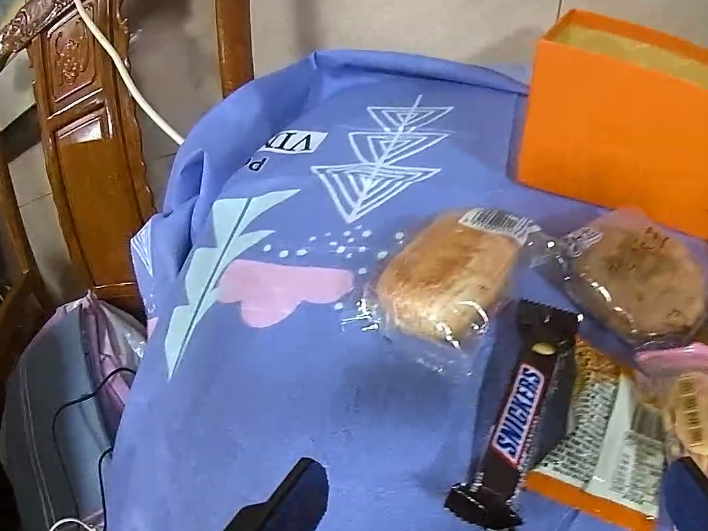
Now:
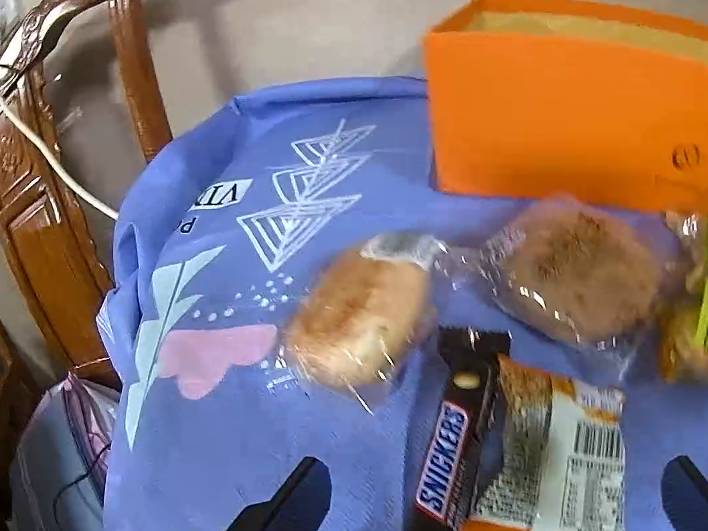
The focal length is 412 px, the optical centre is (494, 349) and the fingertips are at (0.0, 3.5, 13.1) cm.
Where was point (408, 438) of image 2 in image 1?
[482, 391]
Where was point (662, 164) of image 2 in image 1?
out of view
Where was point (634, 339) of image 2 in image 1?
[680, 342]
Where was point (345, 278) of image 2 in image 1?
[442, 239]
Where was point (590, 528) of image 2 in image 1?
[633, 496]
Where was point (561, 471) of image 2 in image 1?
[618, 442]
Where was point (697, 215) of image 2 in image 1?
out of view
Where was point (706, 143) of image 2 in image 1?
out of view
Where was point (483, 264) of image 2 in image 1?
[562, 252]
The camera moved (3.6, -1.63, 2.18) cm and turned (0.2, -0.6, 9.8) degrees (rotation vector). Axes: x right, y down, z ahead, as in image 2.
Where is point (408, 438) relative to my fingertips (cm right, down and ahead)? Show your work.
In image 1: (482, 391)
Lens distortion: small
With the camera's turn undone = (482, 391) rotated by (-0.2, 0.6, -9.8) degrees = (494, 394)
Shift in x = 494 - 408 = 86 px
Pixels from centre = 494 - 494 = 0 px
Depth = (focal length * move right - pixels from centre * move ahead) / shift = (412 * 3.6 - 0 * 2.18) / 86 = (1483.2 - 0) / 86 = 1483.2 / 86 = 17.2 cm
Right of the camera = (x - centre x) * depth / focal length = (408 - 494) * 17.2 / 412 = -3.6 cm
Down from the camera = (y - centre y) * depth / focal length = (438 - 349) * 17.2 / 412 = 3.7 cm
Offset = (right, down, depth) - fingertips = (-3.6, 3.7, 17.2) - (0.0, 3.5, 13.1) = (-3.6, 0.2, 4.1) cm
Between the fingers? no
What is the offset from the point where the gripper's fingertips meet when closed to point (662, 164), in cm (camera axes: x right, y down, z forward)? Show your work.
In image 1: out of view, so can't triangulate
Depth ≈ 22.2 cm
Right of the camera ≈ 10.5 cm
Down from the camera ≈ -11.5 cm
Offset = (right, down, depth) - fingertips = (10.5, -11.5, 22.2) - (0.0, 3.5, 13.1) = (10.5, -15.0, 9.1) cm
Between the fingers? no
